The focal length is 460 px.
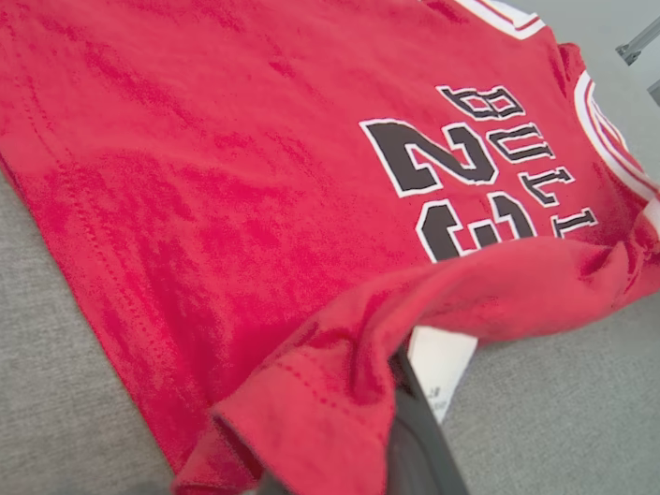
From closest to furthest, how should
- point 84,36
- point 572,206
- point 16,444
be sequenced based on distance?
point 16,444
point 84,36
point 572,206

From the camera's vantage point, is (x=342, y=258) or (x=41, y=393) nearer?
(x=41, y=393)

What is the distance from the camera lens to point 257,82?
21.4 cm

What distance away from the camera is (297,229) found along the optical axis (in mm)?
181

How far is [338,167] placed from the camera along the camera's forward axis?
20.7cm

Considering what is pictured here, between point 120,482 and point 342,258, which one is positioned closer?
point 120,482

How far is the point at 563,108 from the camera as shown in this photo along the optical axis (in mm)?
346

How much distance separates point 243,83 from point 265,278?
0.311 feet

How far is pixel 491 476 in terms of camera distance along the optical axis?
0.596 ft

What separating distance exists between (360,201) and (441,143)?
2.94 inches

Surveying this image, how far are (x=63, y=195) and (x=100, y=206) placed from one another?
11 millimetres

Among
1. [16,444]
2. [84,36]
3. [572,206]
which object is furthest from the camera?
[572,206]

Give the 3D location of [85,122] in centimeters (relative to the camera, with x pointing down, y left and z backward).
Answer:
(-4.2, 8.3, -16.6)

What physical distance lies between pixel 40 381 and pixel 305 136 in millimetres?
136

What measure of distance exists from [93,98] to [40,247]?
0.060 m

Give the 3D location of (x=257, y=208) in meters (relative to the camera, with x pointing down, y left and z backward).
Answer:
(-0.014, 0.027, -0.177)

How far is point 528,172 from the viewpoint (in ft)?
0.899

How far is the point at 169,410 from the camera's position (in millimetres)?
136

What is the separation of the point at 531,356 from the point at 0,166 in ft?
0.761

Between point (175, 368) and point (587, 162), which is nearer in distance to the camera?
point (175, 368)

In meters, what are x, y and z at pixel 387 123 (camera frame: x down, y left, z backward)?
(-0.062, -0.029, -0.238)

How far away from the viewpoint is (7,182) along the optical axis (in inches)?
5.86

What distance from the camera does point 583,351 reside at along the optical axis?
9.71 inches
